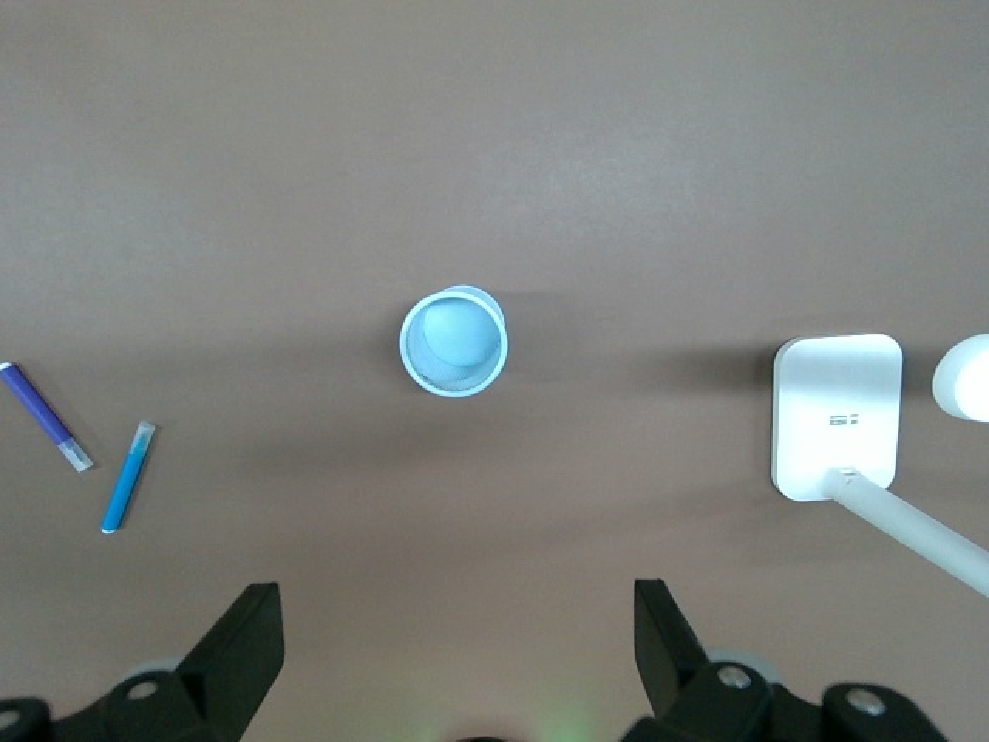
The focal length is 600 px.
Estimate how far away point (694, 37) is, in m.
0.528
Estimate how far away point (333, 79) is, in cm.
54.3
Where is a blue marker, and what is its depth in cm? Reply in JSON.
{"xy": [142, 439], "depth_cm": 62.0}
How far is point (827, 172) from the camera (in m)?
0.550
